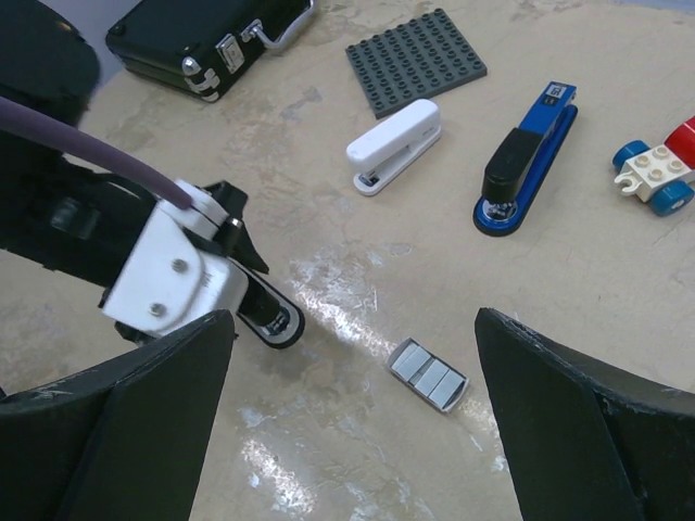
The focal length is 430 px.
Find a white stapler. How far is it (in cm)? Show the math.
Pixel: (380, 154)
Edge pixels: (377, 124), (411, 163)
Size in the image = √((411 - 377)² + (163 - 124)²) = 52 px
Actual size ≈ 5.1 cm
Depth = focal length × actual size / size in the image = 430 × 5.1 / 52 = 42.2 cm
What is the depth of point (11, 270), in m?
0.504
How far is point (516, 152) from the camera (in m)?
0.326
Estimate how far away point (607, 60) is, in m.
0.422
